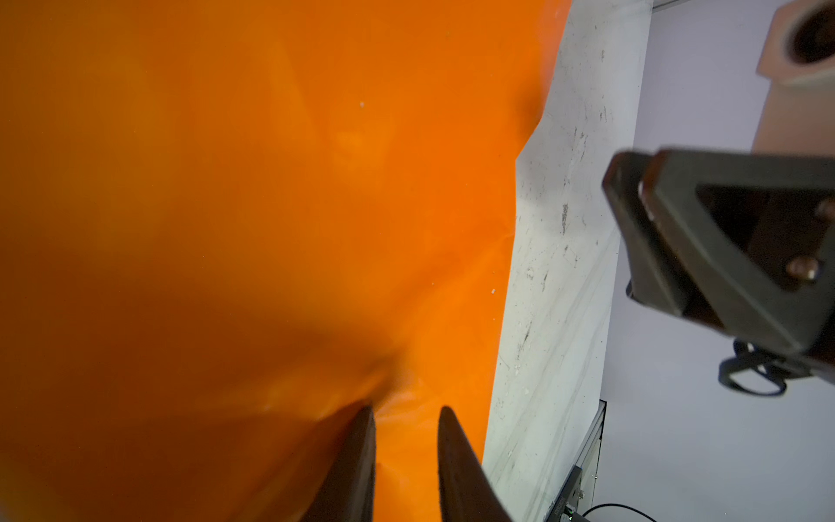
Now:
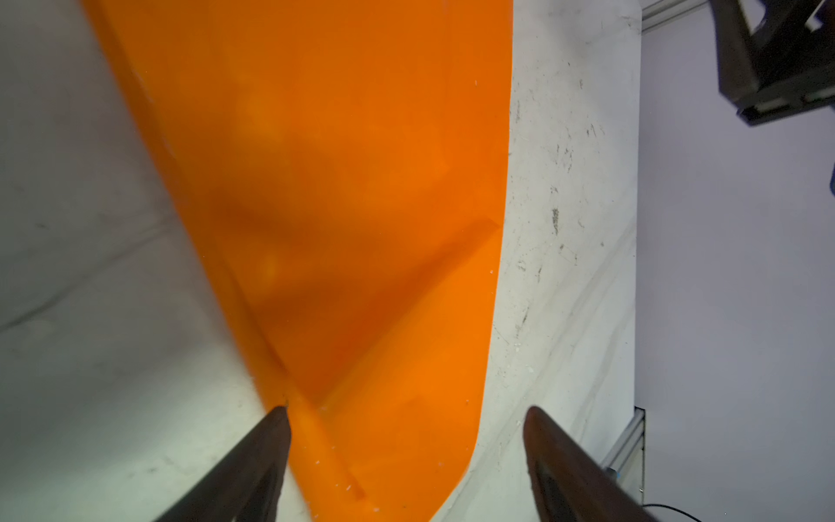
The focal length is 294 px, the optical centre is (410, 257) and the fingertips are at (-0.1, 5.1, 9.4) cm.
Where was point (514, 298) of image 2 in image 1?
[520, 313]
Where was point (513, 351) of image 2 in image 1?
[513, 375]
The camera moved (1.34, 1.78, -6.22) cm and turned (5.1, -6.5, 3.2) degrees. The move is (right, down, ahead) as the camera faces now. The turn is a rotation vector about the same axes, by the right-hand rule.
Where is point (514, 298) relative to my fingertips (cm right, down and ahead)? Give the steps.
Match in image 1: (520, 313)
Lens distortion: small
With the camera's turn undone = (520, 313) rotated by (-5.1, 6.5, -3.2) degrees = (567, 337)
Shift in x = 567 - 514 = 53 px
Pixels from centre = 567 - 410 = 157 px
Depth = (focal length * move right - pixels from centre * move ahead) / shift = (294 * 1.34 - 157 * (-6.22)) / 53 = (393.96 - (-976.54)) / 53 = 1370.5 / 53 = 25.9 cm
Right of the camera: about 9.2 cm
Down from the camera: about 3.3 cm
Offset = (right, down, depth) - fingertips = (9.2, 3.3, 25.9) - (-0.1, 5.1, 9.4) = (9.3, -1.8, 16.5) cm
Is that point where the fingertips would close? no
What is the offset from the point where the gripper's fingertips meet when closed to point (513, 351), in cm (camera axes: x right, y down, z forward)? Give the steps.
Match in image 1: (513, 375)
Lens distortion: small
With the camera's turn undone = (513, 375) rotated by (-5.1, 6.5, -3.2) degrees = (565, 406)
Shift in y = 406 - 351 = 55 px
Pixels from centre = 406 - 257 = 149 px
Depth = (focal length * move down - pixels from centre * move ahead) / shift = (294 * 1.78 - 149 * (-6.22)) / 55 = (523.32 - (-926.78)) / 55 = 1450.1 / 55 = 26.4 cm
Right of the camera: about 9.3 cm
Down from the camera: about 7.9 cm
Offset = (right, down, depth) - fingertips = (9.3, 7.9, 26.4) - (-0.1, 5.1, 9.4) = (9.4, 2.8, 17.0) cm
Is that point where the fingertips would close? no
